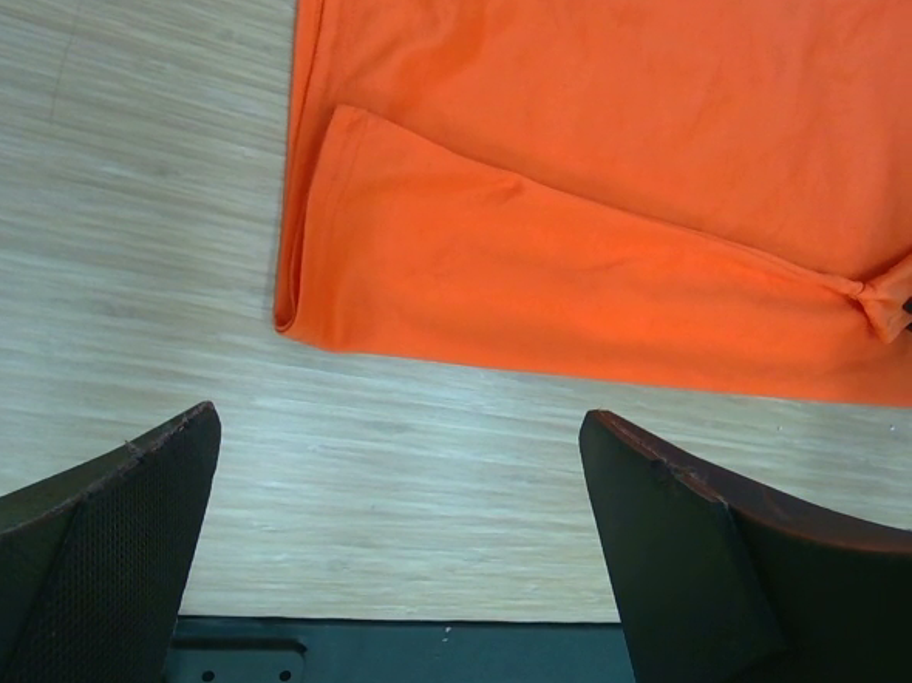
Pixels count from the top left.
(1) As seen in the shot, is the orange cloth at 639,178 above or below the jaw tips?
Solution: Above.
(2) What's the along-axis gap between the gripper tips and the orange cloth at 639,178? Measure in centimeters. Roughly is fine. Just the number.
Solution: 22
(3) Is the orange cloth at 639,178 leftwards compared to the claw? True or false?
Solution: False.
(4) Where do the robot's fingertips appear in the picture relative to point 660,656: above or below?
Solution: Above.
